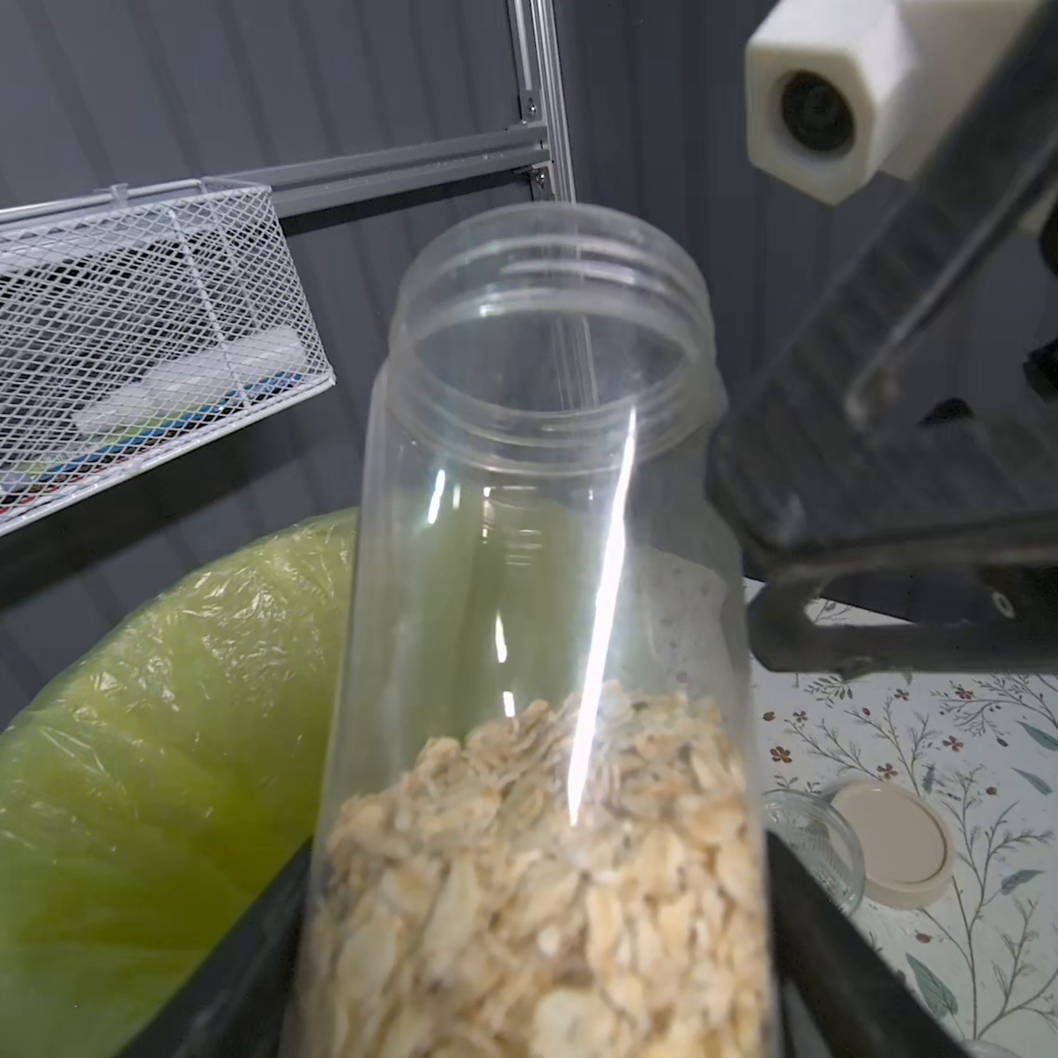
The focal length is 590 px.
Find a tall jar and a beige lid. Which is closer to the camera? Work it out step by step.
Tall jar: at (540, 890), depth ~ 6.4 cm
Beige lid: at (899, 828), depth ~ 42.7 cm
Comparison: 6.4 < 42.7
Closer to the camera: tall jar
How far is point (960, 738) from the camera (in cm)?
49.0
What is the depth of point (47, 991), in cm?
16.5
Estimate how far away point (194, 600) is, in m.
0.315
